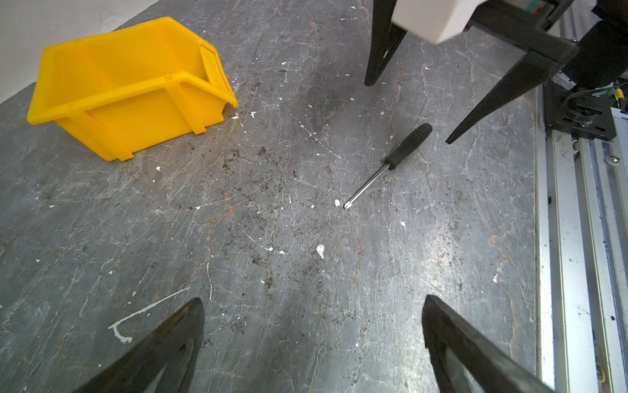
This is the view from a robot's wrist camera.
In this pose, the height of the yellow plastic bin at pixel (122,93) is 8.1 centimeters.
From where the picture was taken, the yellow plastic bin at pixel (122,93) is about 21.9 centimeters away.
